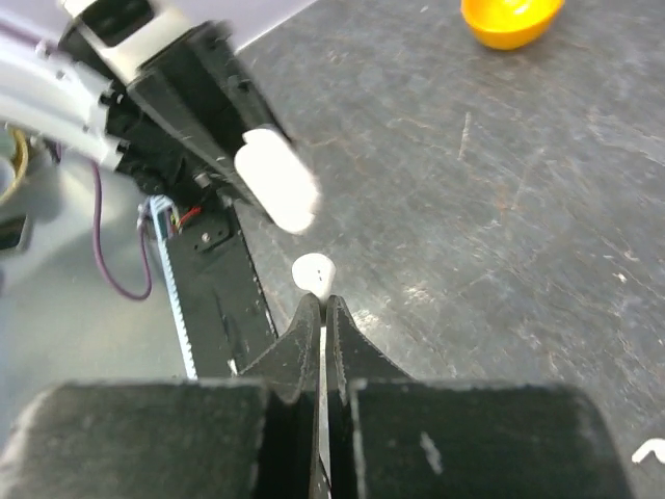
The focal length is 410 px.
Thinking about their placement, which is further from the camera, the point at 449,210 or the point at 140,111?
the point at 449,210

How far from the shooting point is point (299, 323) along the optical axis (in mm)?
115

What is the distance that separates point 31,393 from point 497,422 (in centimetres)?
73.5

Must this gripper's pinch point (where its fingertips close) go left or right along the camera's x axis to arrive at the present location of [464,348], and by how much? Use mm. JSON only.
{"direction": "right", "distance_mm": 140}

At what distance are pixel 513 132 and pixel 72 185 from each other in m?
0.718

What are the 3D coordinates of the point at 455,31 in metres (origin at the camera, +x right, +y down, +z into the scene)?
(0.173, -0.302, 0.557)

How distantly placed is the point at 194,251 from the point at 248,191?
1.095 ft

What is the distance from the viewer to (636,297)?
38.1 cm

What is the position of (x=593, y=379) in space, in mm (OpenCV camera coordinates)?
(242, 119, 370)

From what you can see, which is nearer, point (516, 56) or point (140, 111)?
point (140, 111)

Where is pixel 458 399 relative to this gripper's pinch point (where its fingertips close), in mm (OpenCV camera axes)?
(12, -8, -116)

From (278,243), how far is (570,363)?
13.83 inches

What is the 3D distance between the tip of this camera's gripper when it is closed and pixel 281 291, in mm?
365

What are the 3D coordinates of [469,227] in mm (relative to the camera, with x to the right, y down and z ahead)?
(156, -26, 457)

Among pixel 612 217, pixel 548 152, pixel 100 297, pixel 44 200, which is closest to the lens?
pixel 612 217

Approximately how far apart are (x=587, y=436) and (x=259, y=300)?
496 millimetres

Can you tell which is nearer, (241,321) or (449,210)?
(449,210)

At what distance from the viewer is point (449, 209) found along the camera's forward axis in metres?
0.472

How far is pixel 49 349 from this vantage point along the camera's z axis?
0.600 meters

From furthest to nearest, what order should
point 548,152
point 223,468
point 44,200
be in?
1. point 44,200
2. point 548,152
3. point 223,468

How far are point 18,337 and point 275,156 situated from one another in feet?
2.064

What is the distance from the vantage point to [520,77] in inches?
19.70

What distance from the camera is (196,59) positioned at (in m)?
0.267

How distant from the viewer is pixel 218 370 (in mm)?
496

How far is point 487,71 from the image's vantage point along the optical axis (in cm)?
51.9

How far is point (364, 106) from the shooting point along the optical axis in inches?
22.25

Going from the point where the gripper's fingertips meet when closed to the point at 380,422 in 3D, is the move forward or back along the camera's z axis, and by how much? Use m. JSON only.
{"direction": "back", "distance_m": 0.116}
